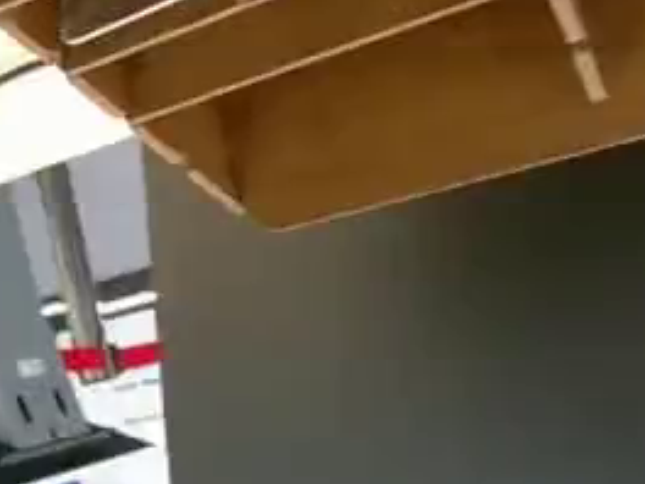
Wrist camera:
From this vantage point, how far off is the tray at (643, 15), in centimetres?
The depth is 25.9 cm.
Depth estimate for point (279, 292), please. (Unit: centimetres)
Depth: 35.9 cm.
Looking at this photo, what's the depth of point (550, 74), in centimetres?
Somewhere near 26.4 cm.
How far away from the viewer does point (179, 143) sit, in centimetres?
Point (179, 143) sits about 25.9 cm away.
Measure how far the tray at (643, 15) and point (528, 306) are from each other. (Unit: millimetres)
The distance is about 102 mm.
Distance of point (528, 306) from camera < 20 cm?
Nope
